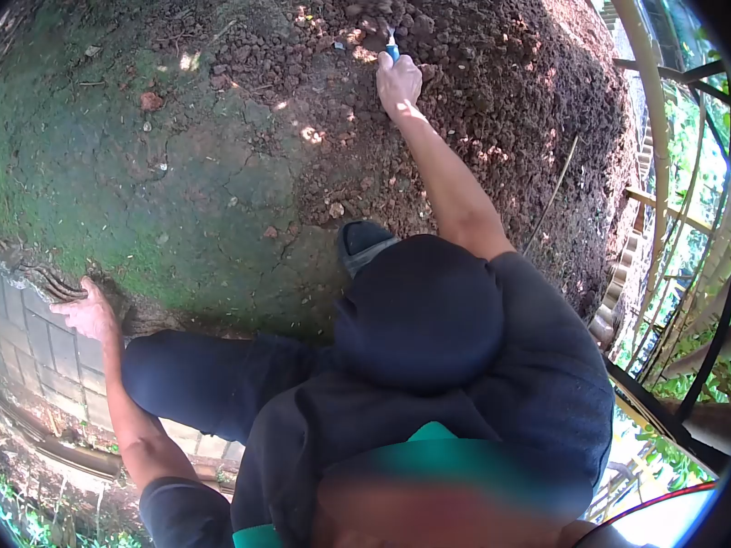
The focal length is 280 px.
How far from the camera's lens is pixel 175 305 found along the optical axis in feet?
1.41

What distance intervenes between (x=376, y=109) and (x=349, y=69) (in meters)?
0.09

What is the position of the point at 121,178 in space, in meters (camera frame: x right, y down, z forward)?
(-0.376, -0.148, 0.291)

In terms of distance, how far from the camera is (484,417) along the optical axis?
13.4cm

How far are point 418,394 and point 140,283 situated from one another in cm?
49.5

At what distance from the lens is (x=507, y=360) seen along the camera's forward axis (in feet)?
0.51

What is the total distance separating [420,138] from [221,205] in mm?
310

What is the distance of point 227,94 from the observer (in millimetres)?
342

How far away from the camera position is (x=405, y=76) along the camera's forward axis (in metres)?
0.35

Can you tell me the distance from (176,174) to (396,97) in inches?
13.90

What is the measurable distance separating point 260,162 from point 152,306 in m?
0.34

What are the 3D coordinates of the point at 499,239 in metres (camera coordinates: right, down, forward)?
(0.132, -0.033, 0.252)

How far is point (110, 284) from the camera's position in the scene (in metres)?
0.36

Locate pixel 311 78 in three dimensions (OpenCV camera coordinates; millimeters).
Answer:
(-85, -332, 385)

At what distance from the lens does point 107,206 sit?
0.977 ft

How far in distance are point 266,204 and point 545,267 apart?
0.97m

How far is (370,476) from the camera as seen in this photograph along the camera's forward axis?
0.13 meters

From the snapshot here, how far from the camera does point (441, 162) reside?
1.085 ft
